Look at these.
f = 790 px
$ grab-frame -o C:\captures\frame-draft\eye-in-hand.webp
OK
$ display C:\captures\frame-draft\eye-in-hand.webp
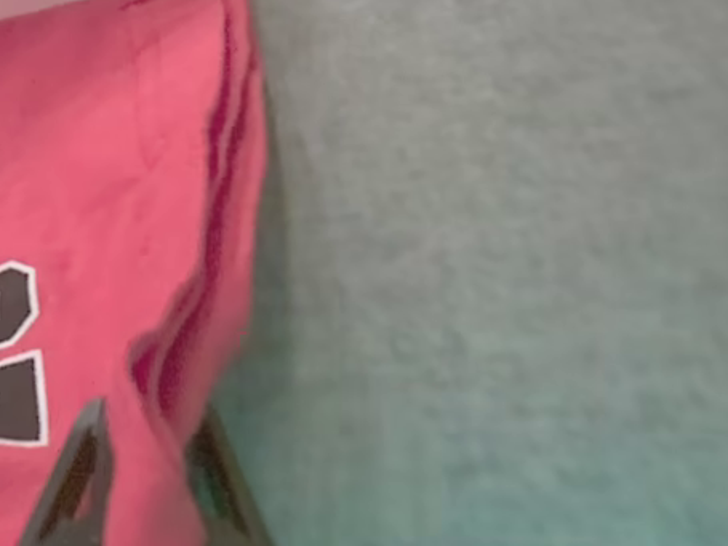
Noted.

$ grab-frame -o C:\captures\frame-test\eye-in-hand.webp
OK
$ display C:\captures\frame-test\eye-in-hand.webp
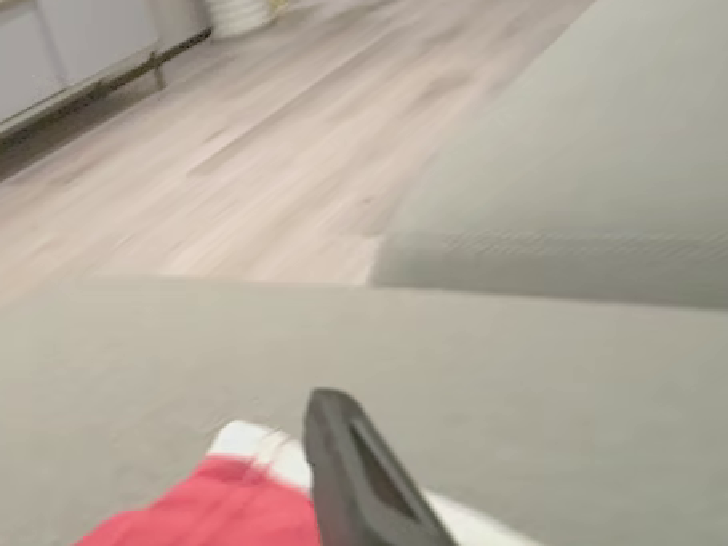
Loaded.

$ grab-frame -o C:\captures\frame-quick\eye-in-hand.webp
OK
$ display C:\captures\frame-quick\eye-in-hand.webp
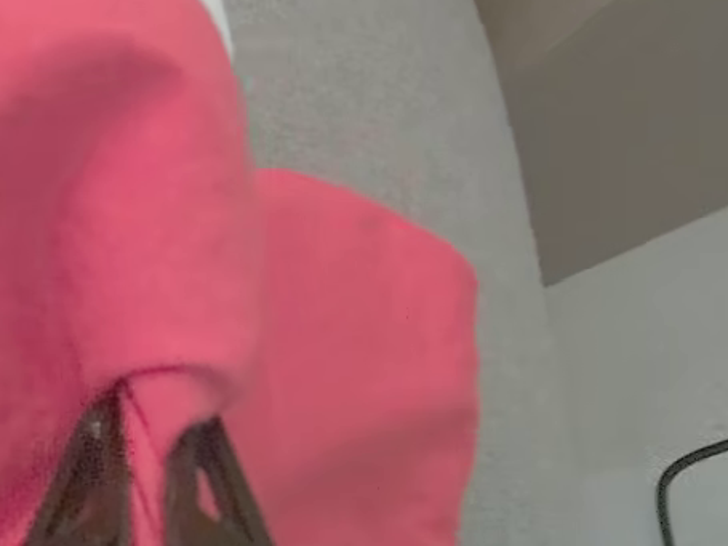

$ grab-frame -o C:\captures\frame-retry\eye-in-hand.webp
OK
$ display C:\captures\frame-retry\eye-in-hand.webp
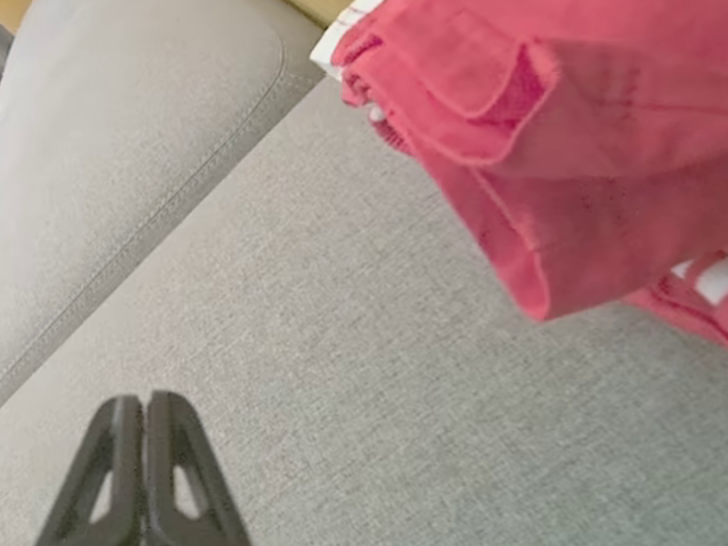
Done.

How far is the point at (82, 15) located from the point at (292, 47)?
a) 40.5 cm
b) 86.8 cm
b

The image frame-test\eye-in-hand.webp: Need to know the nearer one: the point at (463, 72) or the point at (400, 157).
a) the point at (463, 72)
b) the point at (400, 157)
b

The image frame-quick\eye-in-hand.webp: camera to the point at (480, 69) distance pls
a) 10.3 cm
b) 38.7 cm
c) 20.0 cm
b

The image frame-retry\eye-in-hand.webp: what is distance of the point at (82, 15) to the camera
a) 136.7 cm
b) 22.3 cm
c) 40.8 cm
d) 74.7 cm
a

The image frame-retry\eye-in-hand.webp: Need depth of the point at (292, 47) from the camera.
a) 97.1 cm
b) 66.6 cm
b

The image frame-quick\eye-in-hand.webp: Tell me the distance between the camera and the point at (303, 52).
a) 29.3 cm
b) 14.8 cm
a

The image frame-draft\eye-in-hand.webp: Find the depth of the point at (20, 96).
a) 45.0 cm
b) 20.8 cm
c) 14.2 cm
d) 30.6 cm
c

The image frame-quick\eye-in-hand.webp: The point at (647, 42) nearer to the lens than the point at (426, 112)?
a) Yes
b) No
b

